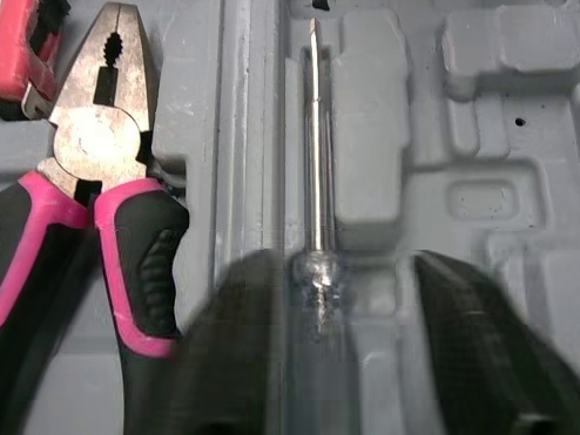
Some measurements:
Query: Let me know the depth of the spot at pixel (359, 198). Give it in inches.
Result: Its depth is about 4.4 inches.
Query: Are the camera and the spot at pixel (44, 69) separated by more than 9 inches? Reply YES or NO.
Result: NO.
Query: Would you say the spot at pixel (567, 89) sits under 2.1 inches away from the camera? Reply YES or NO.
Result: NO.
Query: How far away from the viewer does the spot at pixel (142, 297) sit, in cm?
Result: I'd estimate 11.0 centimetres.
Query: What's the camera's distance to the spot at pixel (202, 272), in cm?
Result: Its depth is about 10.9 centimetres.
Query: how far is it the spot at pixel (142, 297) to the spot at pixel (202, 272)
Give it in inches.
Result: Best guess: 0.6 inches.
